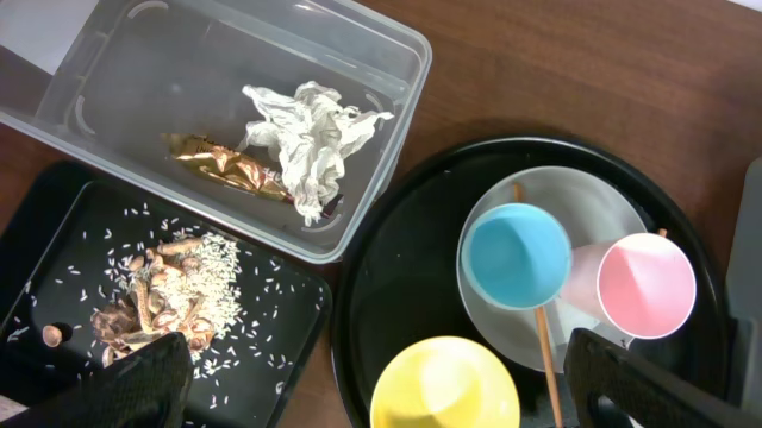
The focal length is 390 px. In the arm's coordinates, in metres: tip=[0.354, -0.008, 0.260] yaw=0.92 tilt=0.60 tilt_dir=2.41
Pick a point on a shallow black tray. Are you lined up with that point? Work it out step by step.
Shallow black tray: at (398, 301)
Going straight down, the gripper lands at: (366, 293)
Offset right in the picture: about 0.030 m
Offset up in the picture: about -0.008 m
Picture right, in the arm's axes = (cos(yaw), sin(yaw)) = (cos(0.92), sin(0.92)) = (0.606, 0.796)
Picture up, in the arm's axes = (-sin(yaw), cos(yaw)) = (-0.796, 0.606)
Move = offset right * picture right + offset up * picture up = 0.030 * (0.606, 0.796) + (-0.008) * (-0.796, 0.606) = (0.025, 0.019) m
Target = tip + move = (0.354, -0.008) + (0.025, 0.019) = (0.379, 0.011) m
Length of the move = sqrt(0.025^2 + 0.019^2) = 0.031 m
Lined up (within 0.02 m)? 0.031 >= 0.02, so no
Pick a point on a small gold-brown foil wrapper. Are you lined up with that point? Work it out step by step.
Small gold-brown foil wrapper: at (223, 165)
Going straight down, the gripper lands at: (366, 293)
Offset right in the picture: about -0.128 m
Offset up in the picture: about 0.111 m
Picture right, in the arm's axes = (cos(yaw), sin(yaw)) = (cos(0.92), sin(0.92)) = (0.606, 0.796)
Picture up, in the arm's axes = (-sin(yaw), cos(yaw)) = (-0.796, 0.606)
Move = offset right * picture right + offset up * picture up = -0.128 * (0.606, 0.796) + 0.111 * (-0.796, 0.606) = (-0.166, -0.035) m
Target = tip + move = (0.354, -0.008) + (-0.166, -0.035) = (0.188, -0.043) m
Length of the move = sqrt((-0.166)^2 + (-0.035)^2) = 0.170 m
Lined up (within 0.02 m)? 0.170 >= 0.02, so no
